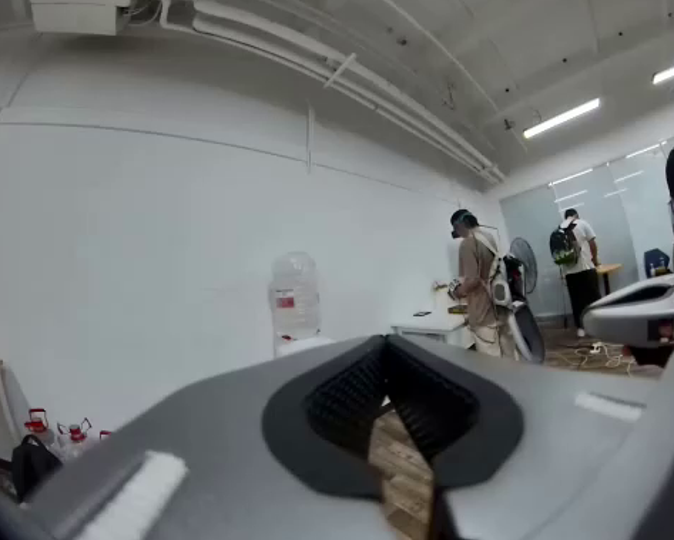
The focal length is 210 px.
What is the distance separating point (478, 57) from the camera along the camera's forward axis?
4.953ft

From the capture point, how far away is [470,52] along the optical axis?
4.789 feet

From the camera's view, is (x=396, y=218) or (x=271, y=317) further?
(x=396, y=218)

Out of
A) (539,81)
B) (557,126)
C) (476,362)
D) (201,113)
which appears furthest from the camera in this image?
(557,126)

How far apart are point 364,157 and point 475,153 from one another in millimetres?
1702

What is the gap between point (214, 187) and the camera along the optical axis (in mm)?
1221

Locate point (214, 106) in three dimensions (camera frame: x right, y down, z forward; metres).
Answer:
(-0.942, -1.121, 1.208)

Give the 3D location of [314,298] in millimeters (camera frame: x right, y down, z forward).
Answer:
(-129, 161, 1234)

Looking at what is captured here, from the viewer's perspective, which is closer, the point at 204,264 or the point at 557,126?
the point at 204,264

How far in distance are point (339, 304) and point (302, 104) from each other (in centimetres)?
174.6

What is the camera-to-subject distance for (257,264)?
1333 mm

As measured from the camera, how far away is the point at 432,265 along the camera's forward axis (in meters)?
2.246

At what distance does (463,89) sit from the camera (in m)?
2.071

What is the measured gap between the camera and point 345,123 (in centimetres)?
182.6

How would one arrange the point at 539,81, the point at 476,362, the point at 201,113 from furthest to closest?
the point at 539,81 > the point at 201,113 > the point at 476,362

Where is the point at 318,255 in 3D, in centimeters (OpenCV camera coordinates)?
(-13.4, -10.1, 155.4)

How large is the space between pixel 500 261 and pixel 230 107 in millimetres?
2221

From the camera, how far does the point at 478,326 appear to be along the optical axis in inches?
51.87

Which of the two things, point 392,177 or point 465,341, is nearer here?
point 465,341

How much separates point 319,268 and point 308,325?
46.1 centimetres

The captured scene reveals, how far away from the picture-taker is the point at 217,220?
1228mm

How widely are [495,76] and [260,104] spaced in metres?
3.143

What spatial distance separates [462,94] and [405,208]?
224.9cm
